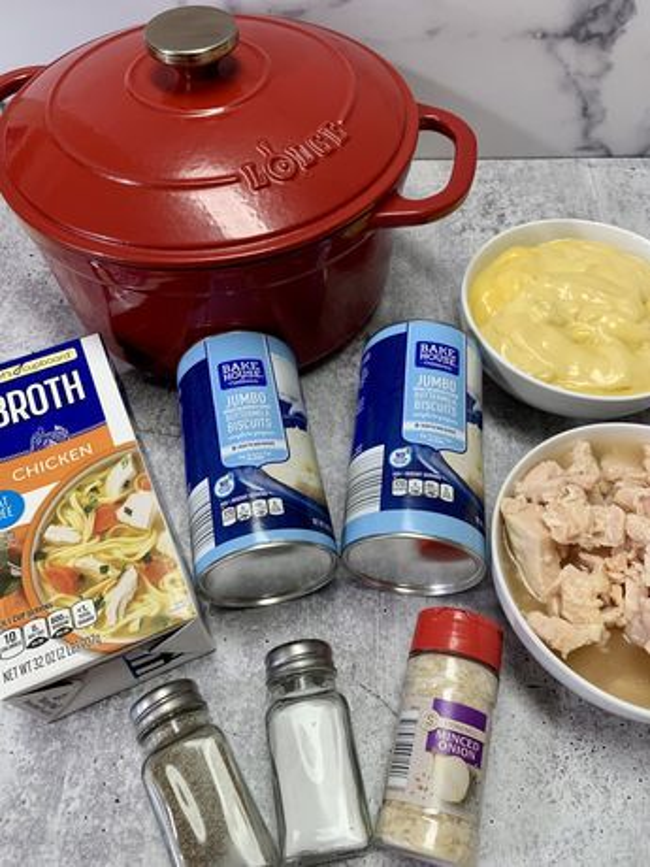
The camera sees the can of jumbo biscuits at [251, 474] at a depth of 663 mm.
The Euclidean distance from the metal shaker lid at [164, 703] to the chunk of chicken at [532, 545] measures 189 mm.
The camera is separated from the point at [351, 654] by 692 mm.
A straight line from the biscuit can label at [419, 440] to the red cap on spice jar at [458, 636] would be 99 mm long.
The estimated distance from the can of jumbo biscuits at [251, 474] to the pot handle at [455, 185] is 189 mm.
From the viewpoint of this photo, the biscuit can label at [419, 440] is 673 mm away.
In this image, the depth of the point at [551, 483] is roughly 671 mm.
